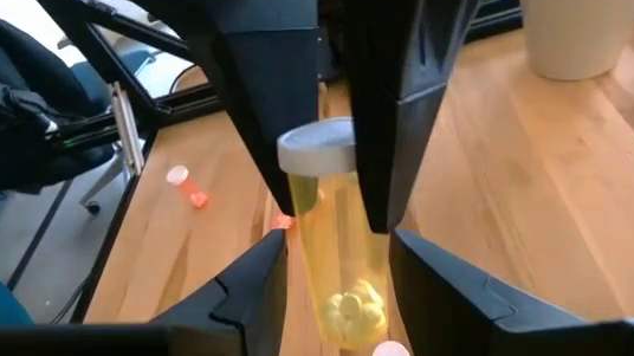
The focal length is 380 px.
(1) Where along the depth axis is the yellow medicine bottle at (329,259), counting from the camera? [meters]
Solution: About 0.103 meters.
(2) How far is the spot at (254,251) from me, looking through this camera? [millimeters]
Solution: It's about 88 millimeters away.
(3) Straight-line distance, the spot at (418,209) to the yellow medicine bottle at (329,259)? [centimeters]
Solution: ~32.6 centimeters
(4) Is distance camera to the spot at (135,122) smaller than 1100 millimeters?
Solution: yes
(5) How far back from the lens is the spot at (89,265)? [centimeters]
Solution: Maybe 173.5 centimeters.
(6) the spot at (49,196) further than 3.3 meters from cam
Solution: no
